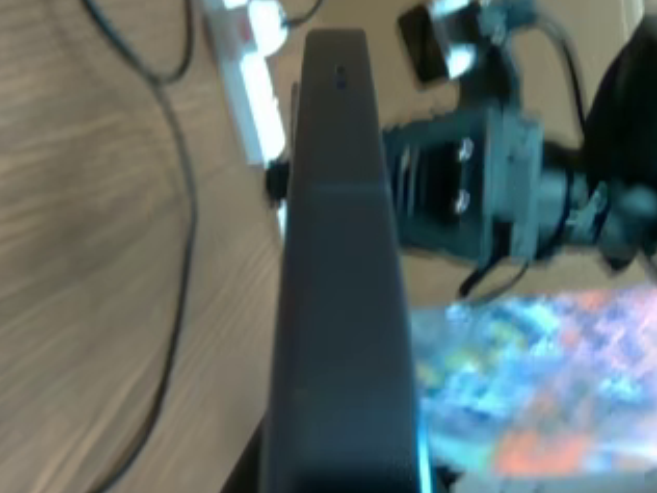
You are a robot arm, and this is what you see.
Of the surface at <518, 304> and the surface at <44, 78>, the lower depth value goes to the surface at <44, 78>.
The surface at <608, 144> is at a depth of 32.7 centimetres.
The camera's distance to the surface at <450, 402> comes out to 119.5 centimetres.
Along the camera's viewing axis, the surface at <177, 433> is 49.6 centimetres out.
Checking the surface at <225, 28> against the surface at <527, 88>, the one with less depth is the surface at <225, 28>.
